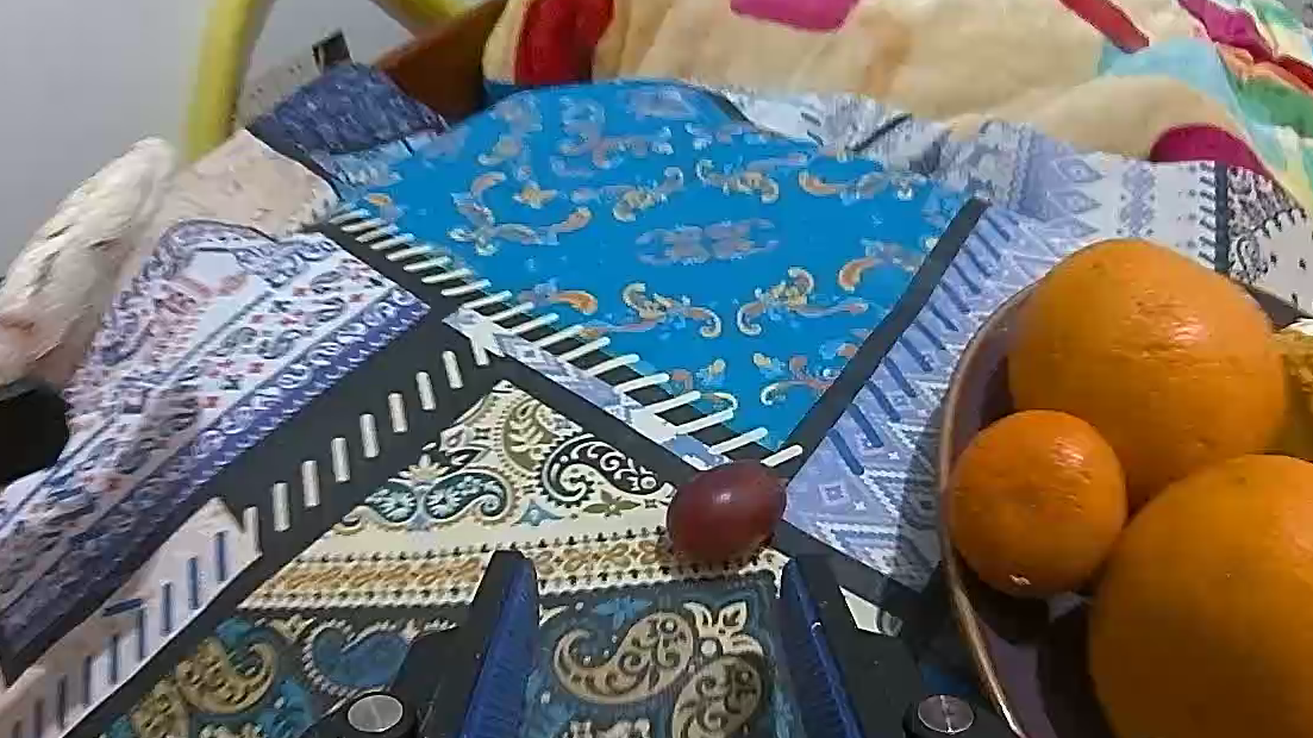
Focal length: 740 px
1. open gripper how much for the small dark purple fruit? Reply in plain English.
The small dark purple fruit has a width of 2.3 cm.
